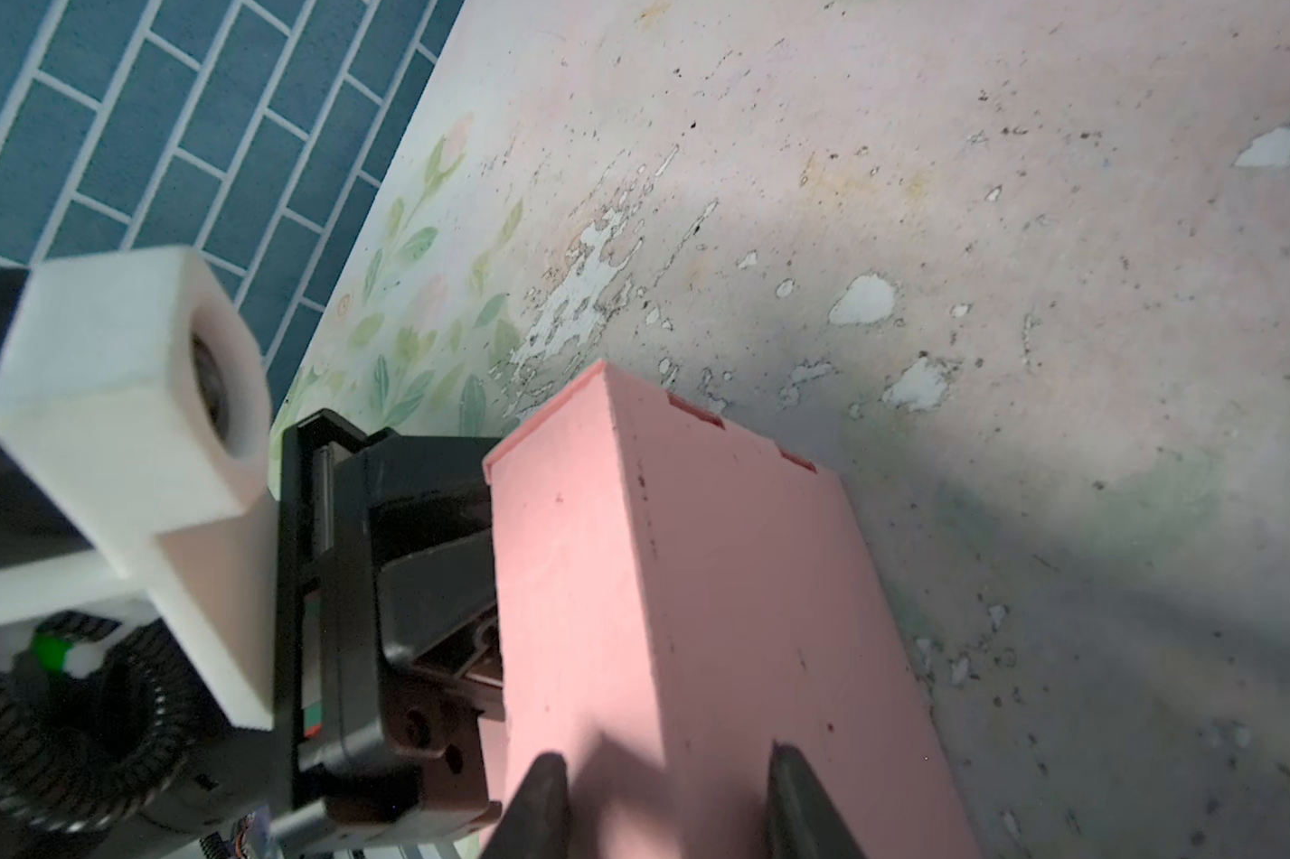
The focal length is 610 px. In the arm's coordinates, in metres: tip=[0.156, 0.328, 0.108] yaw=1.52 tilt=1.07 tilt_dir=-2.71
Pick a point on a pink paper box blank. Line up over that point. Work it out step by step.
Pink paper box blank: pixel (696, 620)
Spot straight below the gripper: (654, 784)
Error right in the image ~ 0.006 m
Error up in the image ~ 0.022 m
Image right, in the arm's axes = (cos(yaw), sin(yaw)) = (cos(1.52), sin(1.52)) = (0.051, 0.999)
Image up, in the arm's axes = (-sin(yaw), cos(yaw)) = (-0.999, 0.051)
Move = error right * image right + error up * image up = 0.006 * (0.051, 0.999) + 0.022 * (-0.999, 0.051) = (-0.022, 0.007) m
Target = tip + move = (0.156, 0.328) + (-0.022, 0.007) = (0.134, 0.335) m
Length of the move = sqrt((-0.022)**2 + 0.007**2) = 0.023 m
Lined up before moving (within 0.02 m)? 0.023 >= 0.02, so no
